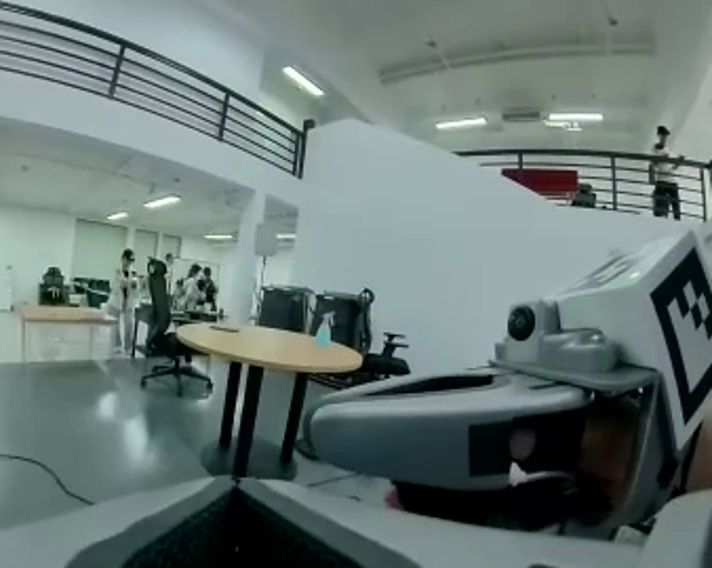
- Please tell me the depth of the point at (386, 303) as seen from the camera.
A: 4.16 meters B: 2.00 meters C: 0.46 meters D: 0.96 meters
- A
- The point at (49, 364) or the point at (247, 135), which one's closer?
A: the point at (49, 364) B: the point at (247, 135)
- A
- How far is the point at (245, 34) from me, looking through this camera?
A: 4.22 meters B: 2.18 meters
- A
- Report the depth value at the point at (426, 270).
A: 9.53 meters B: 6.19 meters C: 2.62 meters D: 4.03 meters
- D
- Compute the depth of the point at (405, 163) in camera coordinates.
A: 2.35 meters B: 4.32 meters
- B
